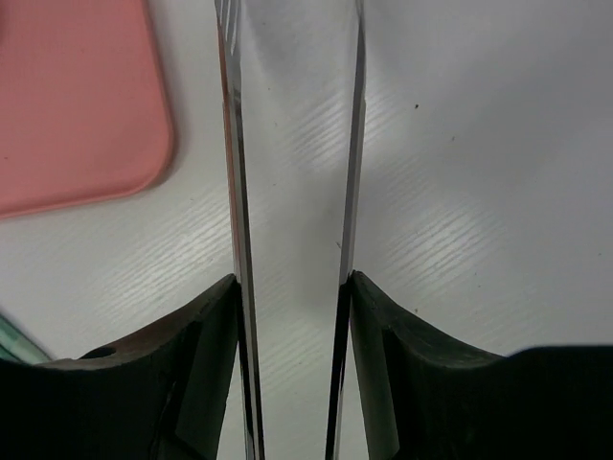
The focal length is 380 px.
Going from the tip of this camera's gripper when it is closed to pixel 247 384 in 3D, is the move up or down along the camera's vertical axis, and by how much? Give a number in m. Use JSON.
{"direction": "down", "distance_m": 0.073}

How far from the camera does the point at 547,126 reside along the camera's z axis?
19.9 centimetres

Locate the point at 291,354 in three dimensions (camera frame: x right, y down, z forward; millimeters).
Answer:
(-10, 73, 227)

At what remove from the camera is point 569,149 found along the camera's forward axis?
0.200 metres

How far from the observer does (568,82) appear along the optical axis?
0.196 m

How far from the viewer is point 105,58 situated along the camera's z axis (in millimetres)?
206

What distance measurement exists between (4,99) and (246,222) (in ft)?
0.504

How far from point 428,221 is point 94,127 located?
19.5 centimetres

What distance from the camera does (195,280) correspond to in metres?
0.224

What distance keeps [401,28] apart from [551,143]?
0.100 m

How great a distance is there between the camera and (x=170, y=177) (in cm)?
21.5

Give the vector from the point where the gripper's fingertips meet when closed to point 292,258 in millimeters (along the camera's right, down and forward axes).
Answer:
(-4, -5, 69)

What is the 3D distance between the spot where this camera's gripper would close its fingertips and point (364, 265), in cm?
7.7

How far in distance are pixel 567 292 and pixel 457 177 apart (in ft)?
0.302

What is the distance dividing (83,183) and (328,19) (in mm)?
164

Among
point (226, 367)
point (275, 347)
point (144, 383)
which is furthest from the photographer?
point (275, 347)

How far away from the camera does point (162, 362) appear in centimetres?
7.1

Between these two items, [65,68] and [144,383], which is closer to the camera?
[144,383]

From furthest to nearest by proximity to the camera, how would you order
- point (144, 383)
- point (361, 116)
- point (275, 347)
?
point (275, 347), point (361, 116), point (144, 383)

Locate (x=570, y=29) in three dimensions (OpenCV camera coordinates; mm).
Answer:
(134, -104, 192)

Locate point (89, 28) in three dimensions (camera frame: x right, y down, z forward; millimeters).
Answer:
(-119, -112, 204)

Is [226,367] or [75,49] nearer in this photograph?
[226,367]

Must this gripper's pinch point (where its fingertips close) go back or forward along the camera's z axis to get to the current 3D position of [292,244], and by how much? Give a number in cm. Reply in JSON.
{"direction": "forward", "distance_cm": 6.8}

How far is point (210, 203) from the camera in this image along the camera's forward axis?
0.216m

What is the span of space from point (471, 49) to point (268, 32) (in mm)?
107

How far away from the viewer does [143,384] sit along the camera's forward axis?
2.46 inches

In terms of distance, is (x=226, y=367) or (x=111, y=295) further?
(x=111, y=295)
